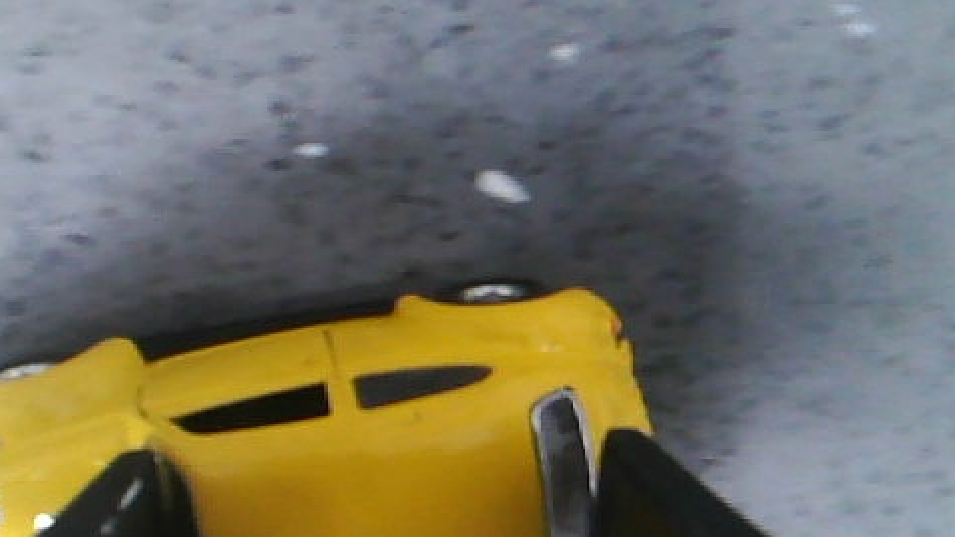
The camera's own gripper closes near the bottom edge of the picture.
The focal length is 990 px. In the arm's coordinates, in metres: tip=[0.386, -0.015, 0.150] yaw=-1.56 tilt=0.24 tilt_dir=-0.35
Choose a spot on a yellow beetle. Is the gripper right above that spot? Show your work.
Yellow beetle: pixel (385, 471)
Where the gripper would land: (396, 520)
Error right in the image ≈ -0.002 m
Error up in the image ≈ 0.008 m
Image right, in the arm's axes = (cos(yaw), sin(yaw)) = (cos(-1.56), sin(-1.56)) = (0.011, -1.000)
Image up, in the arm's axes = (-sin(yaw), cos(yaw)) = (1.000, 0.011)
Move = error right · image right + error up · image up = -0.002 · (0.011, -1.000) + 0.008 · (1.000, 0.011) = (0.008, 0.002) m
Target = tip + move = (0.386, -0.015) + (0.008, 0.002) = (0.394, -0.013) m
Distance to move = √(0.008² + 0.002²) = 0.008 m
Lined up (within 0.02 m)? 0.008 < 0.02, so yes
